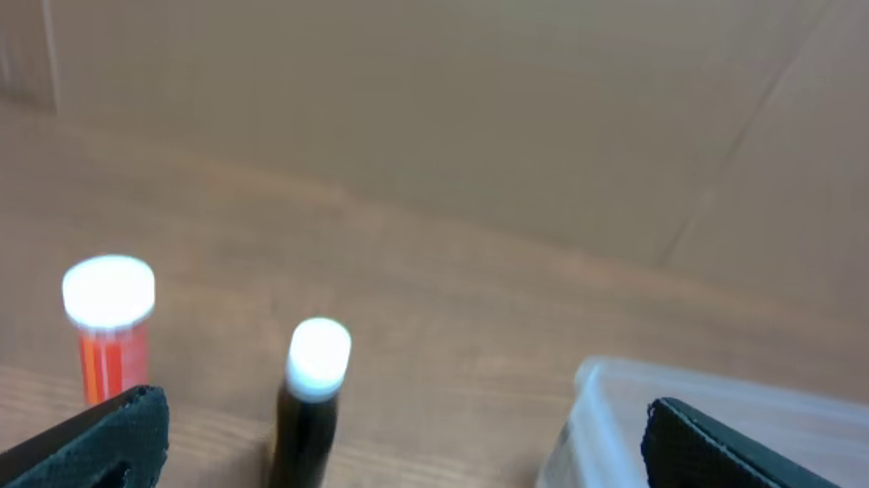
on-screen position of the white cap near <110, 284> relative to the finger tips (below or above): Above.
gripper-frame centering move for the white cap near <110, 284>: Left by 0.126 m; down by 0.040 m.
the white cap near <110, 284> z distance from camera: 0.214 m.
